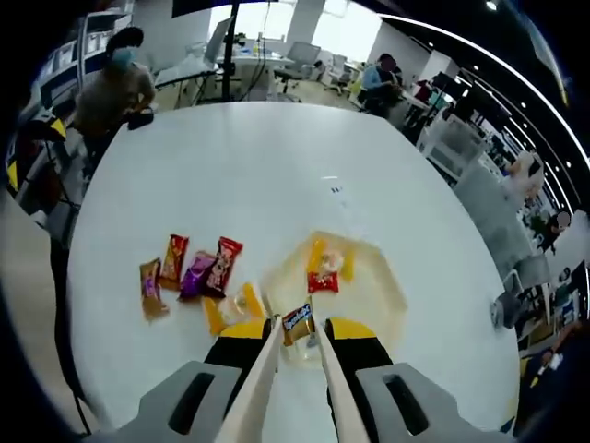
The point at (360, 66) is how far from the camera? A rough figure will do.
2.8 m.
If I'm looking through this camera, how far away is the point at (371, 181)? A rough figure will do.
0.5 m.
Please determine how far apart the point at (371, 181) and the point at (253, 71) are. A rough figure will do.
2.4 m.
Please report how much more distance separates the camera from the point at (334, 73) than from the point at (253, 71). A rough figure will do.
1.3 m.
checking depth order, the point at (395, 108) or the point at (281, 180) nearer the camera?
The point at (281, 180).
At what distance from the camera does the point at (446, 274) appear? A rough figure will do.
0.4 m.
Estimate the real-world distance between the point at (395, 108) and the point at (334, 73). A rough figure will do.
2.4 m.
